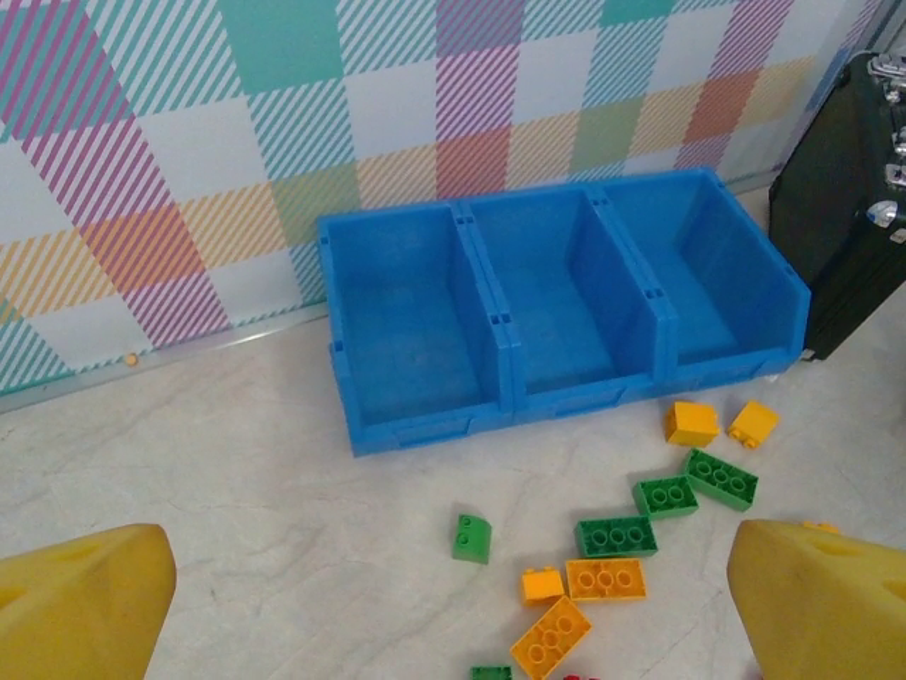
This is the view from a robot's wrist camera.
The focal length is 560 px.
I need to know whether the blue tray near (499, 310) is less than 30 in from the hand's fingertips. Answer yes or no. Yes.
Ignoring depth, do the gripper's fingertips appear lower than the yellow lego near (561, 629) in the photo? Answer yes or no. No.
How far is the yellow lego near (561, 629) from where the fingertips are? Approx. 40.3 cm.
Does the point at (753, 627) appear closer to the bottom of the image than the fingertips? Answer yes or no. Yes.
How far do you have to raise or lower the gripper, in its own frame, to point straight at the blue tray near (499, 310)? Down 12.8 cm.
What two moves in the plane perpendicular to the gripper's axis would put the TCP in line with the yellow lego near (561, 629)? Right 9.2 cm, down 32.3 cm.
